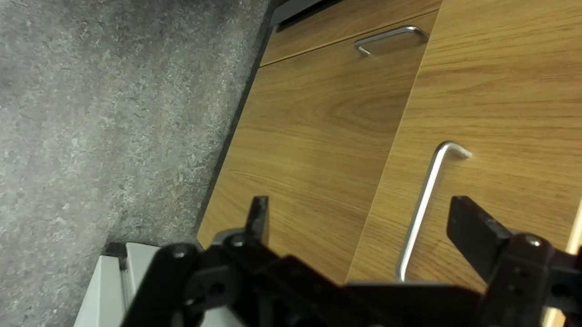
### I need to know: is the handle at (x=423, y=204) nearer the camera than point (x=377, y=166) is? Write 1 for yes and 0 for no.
1

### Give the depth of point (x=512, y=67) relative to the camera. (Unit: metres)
0.237 m

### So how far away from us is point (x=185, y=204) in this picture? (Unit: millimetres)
930 mm

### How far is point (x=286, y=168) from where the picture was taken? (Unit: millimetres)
539 mm

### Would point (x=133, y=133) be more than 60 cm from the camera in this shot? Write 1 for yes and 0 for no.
1

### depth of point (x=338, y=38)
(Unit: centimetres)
54.6 cm

